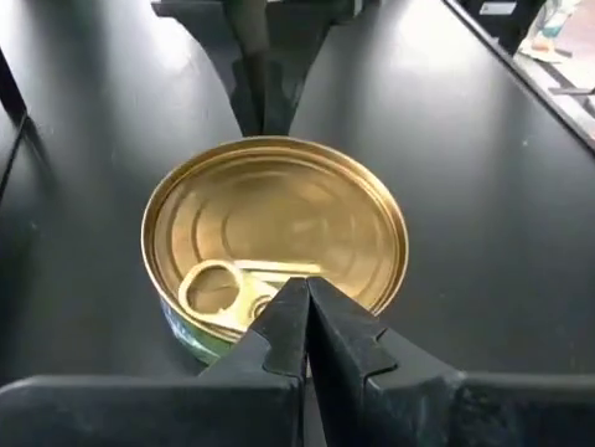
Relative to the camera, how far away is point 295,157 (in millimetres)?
147

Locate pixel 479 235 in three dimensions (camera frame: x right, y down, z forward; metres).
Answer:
(0.081, 0.005, 0.186)

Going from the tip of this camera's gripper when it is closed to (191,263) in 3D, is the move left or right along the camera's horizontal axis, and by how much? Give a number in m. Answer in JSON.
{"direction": "left", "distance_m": 0.038}

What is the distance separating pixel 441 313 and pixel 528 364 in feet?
0.110

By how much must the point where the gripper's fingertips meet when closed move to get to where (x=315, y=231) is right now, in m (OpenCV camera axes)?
(0.003, -0.017, 0.032)

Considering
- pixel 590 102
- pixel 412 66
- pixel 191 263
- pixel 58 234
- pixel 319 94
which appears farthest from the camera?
pixel 590 102

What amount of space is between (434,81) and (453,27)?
0.087m

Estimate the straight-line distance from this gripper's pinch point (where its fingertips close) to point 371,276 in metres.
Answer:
0.028

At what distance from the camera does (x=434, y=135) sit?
0.751ft

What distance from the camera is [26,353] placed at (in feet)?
0.421

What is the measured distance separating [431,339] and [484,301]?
3.1 cm

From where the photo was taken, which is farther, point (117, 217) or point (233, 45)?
point (117, 217)

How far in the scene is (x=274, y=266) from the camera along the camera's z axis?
13.4 cm

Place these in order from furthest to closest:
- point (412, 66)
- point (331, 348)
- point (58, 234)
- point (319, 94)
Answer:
point (412, 66) → point (319, 94) → point (58, 234) → point (331, 348)

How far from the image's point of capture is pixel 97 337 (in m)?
0.135

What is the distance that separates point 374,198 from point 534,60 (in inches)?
97.66

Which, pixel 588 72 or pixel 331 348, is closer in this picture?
pixel 331 348

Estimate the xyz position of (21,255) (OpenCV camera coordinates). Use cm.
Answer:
(-10.9, 1.2, 15.1)

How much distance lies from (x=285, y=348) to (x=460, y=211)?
152 mm

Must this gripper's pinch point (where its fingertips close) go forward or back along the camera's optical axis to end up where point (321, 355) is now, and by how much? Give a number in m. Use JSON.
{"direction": "back", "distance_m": 0.028}

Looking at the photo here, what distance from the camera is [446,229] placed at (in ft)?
0.610

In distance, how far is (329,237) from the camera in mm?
140

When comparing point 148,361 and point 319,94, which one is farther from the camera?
point 319,94

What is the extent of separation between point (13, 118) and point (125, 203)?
0.285ft

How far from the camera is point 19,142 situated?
190 mm

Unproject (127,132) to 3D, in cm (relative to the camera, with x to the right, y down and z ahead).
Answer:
(-8.8, -4.7, 20.2)

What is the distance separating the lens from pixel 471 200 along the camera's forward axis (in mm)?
200
